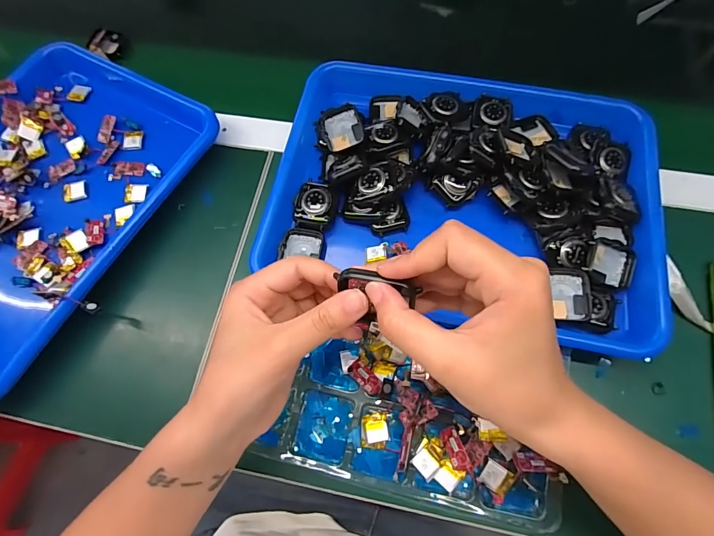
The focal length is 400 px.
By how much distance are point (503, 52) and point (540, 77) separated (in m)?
0.111

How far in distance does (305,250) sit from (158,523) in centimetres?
21.4

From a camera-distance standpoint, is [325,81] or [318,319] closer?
[318,319]

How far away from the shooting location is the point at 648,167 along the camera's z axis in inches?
13.67

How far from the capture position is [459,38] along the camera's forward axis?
0.968 m

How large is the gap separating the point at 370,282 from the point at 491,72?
0.982 metres

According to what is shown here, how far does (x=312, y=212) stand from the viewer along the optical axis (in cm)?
34.4

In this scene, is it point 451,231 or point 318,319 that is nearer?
point 451,231

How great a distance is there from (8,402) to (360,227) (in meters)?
0.330

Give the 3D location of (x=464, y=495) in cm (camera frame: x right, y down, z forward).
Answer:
(7.9, 16.7, 29.2)

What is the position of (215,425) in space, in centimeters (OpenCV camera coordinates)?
(-7.5, 8.3, 20.9)

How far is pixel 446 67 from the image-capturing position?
100.6 centimetres

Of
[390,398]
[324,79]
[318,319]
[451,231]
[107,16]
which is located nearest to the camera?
[451,231]

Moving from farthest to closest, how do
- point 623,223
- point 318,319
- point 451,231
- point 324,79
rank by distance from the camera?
point 324,79 → point 623,223 → point 318,319 → point 451,231

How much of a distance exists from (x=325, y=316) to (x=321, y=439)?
0.150 metres

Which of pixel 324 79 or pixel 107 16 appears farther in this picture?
pixel 107 16

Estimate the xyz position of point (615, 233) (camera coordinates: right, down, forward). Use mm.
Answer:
(221, -29, 340)

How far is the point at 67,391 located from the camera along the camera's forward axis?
14.39 inches

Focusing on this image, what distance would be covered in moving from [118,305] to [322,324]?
0.898 ft

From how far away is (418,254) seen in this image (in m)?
0.188

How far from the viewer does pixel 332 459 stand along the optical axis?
0.304m

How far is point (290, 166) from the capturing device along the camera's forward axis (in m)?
0.356

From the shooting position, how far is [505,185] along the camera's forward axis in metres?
0.344
